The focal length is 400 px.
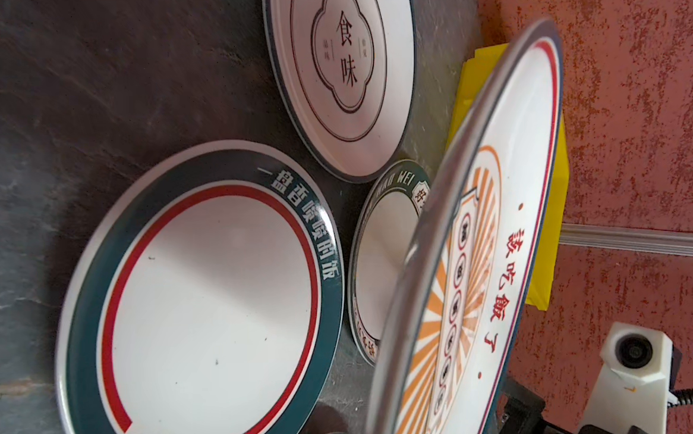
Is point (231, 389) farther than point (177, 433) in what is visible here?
Yes

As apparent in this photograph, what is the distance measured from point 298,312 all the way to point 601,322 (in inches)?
30.20

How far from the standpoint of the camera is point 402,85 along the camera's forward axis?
14.19 inches

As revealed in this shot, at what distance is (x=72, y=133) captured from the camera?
0.164m

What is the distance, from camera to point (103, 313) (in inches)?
6.48

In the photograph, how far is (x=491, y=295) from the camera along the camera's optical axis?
0.194m

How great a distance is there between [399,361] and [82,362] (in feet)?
0.469

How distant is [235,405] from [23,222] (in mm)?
138

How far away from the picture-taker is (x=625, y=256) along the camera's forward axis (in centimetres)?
83.3

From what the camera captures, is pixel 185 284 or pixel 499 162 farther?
pixel 185 284

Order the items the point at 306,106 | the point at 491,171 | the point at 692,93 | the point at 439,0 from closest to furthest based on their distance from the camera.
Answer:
the point at 491,171 → the point at 306,106 → the point at 439,0 → the point at 692,93

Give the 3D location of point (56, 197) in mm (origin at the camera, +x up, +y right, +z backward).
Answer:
(6, -111, -160)

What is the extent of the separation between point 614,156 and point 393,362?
30.69 inches

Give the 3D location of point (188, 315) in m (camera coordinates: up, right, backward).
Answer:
(-0.047, -0.080, -0.204)

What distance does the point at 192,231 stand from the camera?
203 mm

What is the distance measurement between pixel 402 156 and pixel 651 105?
443 millimetres

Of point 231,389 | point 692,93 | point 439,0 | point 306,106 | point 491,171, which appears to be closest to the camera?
point 491,171

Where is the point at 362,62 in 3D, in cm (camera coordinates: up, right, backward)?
(10.8, 1.3, -31.9)

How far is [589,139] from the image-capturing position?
68.4cm

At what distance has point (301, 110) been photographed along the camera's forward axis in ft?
0.840

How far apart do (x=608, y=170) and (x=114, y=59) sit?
0.788 metres

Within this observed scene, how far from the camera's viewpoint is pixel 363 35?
319 millimetres

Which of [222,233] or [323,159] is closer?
[222,233]
